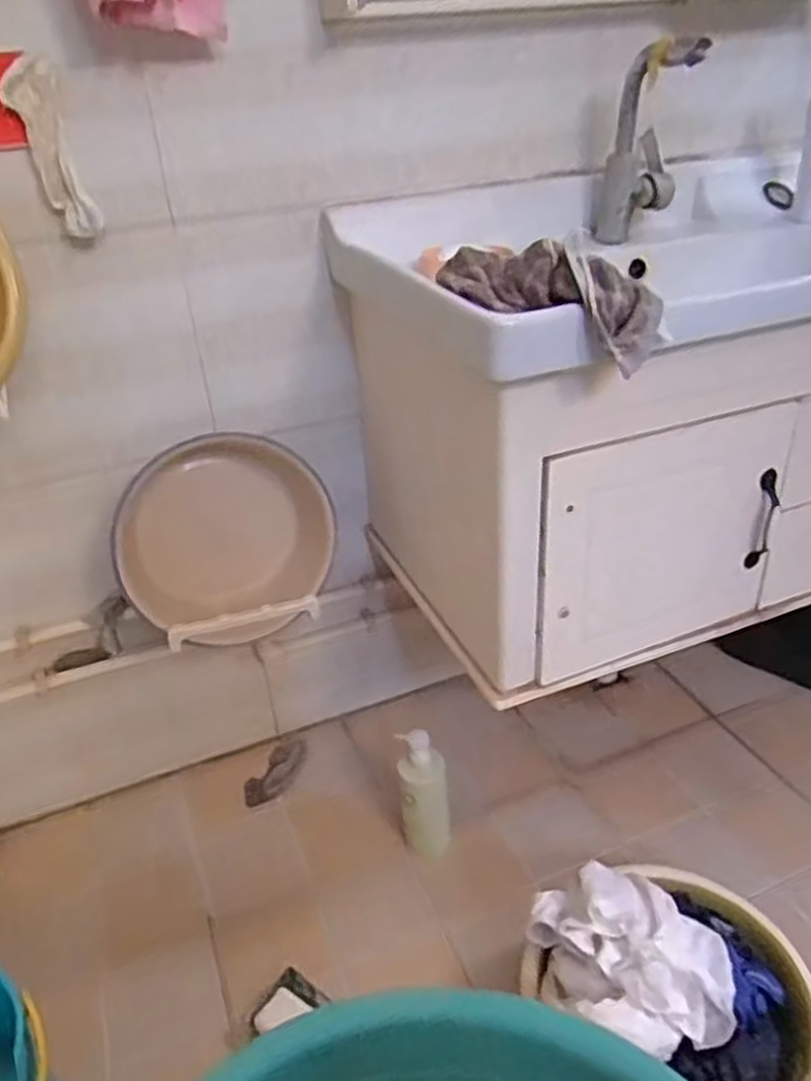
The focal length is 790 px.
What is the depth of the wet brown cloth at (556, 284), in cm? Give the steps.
Edge pixels: (460, 246), (658, 343)
Actual size ~ 20.7 cm
Size in pixels = sqrt((658 - 460)**2 + (343 - 246)**2) = 220 px
Depth = focal length * actual size / size in pixels = 790 * 20.7 / 220 = 74.3 cm
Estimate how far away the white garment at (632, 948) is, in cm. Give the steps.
Edge pixels: (529, 918), (737, 1026)
Actual size ~ 26.1 cm
Size in pixels = sqrt((737 - 529)**2 + (1026 - 918)**2) = 234 px
Depth = focal length * actual size / size in pixels = 790 * 26.1 / 234 = 88.1 cm
